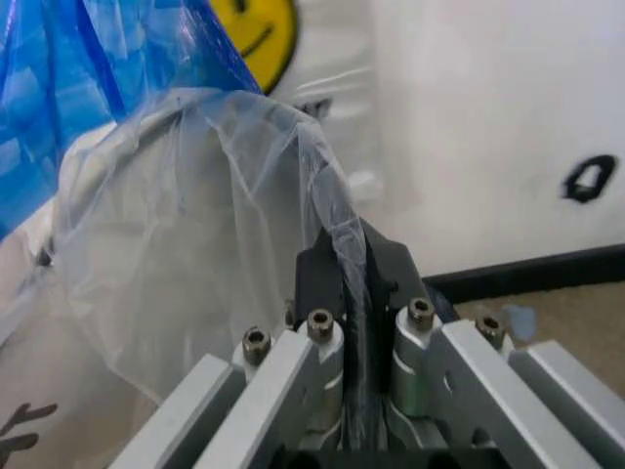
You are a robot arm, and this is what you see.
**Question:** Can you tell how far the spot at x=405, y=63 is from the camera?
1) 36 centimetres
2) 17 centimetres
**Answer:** 1

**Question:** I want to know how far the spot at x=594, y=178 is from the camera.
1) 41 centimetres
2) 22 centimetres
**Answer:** 1

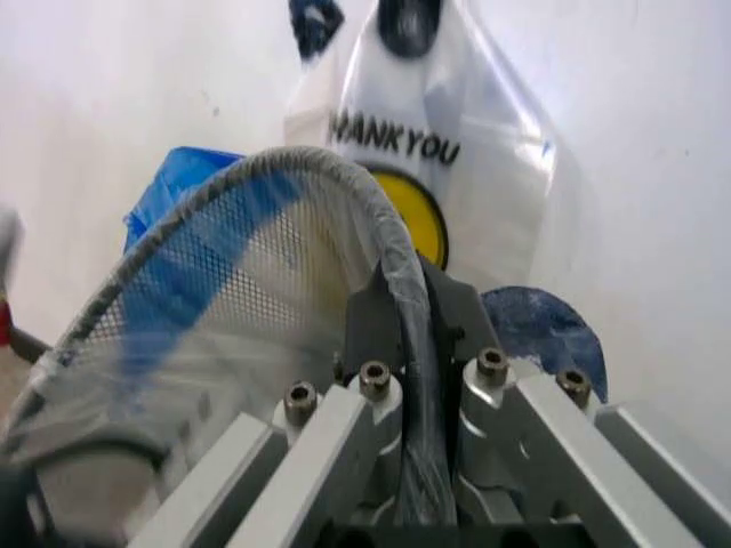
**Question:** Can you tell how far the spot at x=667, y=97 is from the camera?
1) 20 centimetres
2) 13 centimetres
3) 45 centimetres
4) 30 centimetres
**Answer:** 4

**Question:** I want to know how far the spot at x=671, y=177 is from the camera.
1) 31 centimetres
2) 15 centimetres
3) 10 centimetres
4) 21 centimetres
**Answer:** 1

